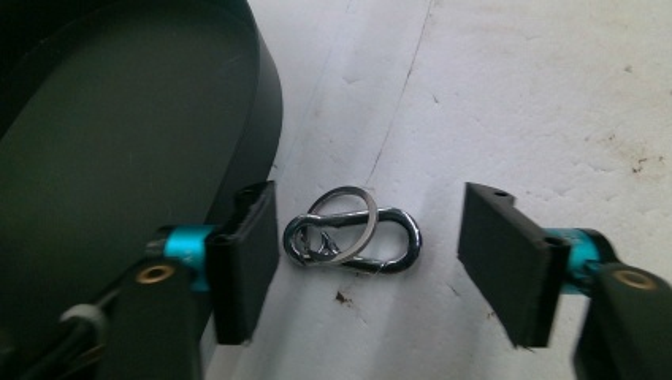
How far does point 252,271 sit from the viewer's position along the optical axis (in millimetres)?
78

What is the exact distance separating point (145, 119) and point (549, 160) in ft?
0.555

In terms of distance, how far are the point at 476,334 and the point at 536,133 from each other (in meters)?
0.077

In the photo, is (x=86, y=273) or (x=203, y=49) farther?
(x=203, y=49)

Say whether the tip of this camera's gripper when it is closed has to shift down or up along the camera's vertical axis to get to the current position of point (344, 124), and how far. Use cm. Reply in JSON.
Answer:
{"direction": "up", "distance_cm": 3.4}

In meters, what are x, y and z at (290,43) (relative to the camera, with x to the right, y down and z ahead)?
(-0.021, -0.067, 0.157)

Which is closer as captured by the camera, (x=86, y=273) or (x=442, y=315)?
(x=442, y=315)

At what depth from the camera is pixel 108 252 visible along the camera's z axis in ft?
0.455

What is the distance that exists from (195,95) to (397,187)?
9.9cm

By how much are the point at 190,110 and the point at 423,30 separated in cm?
10.9

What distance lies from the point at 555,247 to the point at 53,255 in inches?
6.99

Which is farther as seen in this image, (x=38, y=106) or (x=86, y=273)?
(x=38, y=106)

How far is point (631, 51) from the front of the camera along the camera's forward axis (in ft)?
0.442

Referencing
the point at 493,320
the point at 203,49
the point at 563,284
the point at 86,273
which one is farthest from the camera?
the point at 203,49

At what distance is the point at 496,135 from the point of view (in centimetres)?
13.2

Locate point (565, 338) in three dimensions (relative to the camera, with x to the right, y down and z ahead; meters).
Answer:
(0.073, 0.048, 0.110)

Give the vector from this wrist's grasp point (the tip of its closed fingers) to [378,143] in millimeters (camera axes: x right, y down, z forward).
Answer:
(7, -26, 24)

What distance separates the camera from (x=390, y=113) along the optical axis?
0.141 meters

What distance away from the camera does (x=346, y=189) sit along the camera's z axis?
12.9 cm

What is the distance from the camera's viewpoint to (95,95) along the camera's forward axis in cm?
16.2

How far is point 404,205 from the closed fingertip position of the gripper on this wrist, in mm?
22

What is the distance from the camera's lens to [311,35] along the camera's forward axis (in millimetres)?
157

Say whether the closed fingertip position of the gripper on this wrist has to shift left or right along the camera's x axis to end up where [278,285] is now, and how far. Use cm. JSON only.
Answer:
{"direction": "left", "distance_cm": 3.1}

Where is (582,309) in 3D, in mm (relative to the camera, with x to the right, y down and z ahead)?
(74, 36, 102)

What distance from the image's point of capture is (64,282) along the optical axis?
13.8 cm

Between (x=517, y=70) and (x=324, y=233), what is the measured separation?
102 millimetres

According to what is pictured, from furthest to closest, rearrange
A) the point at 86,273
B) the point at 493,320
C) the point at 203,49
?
the point at 203,49 → the point at 86,273 → the point at 493,320
